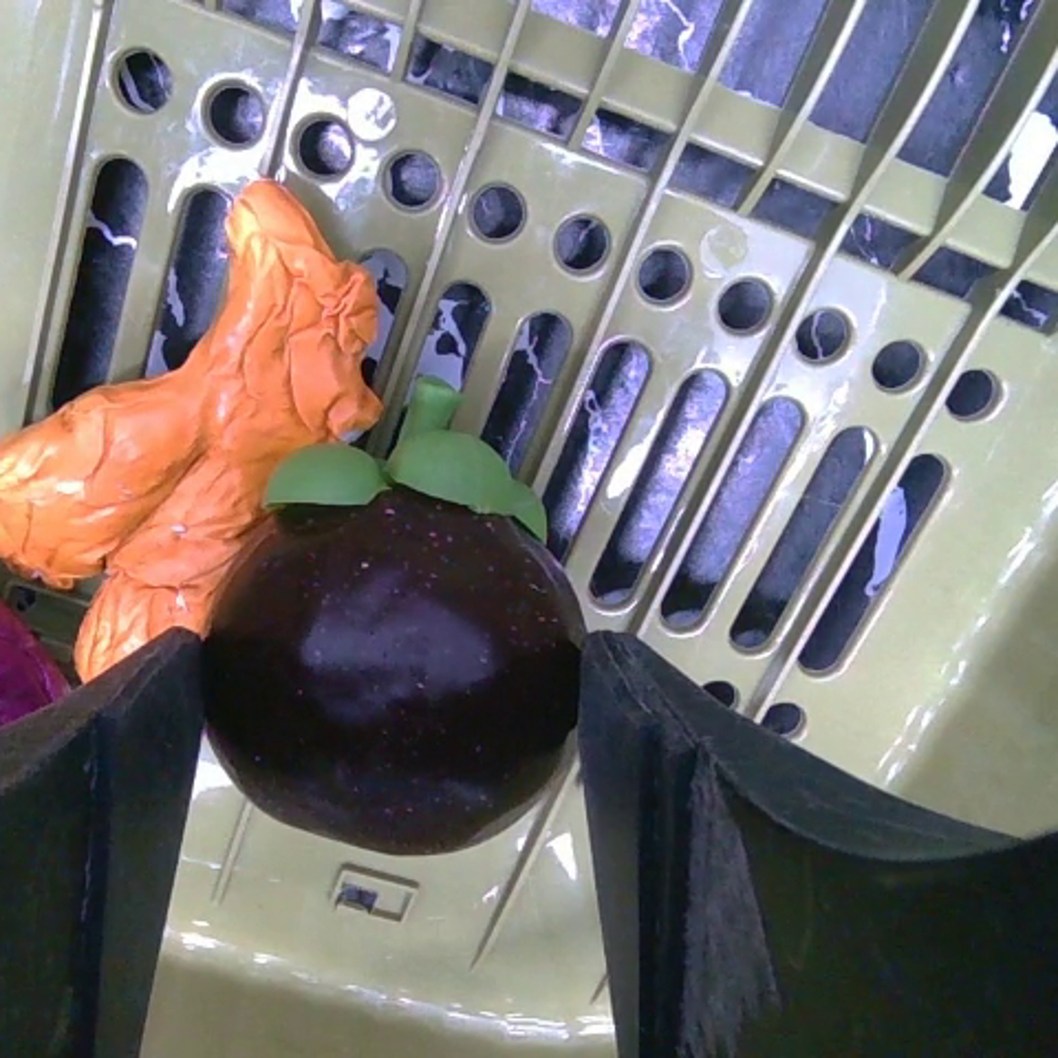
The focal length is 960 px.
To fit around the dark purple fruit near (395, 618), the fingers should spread 5.7 centimeters.
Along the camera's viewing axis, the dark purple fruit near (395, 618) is 13.6 centimeters out.
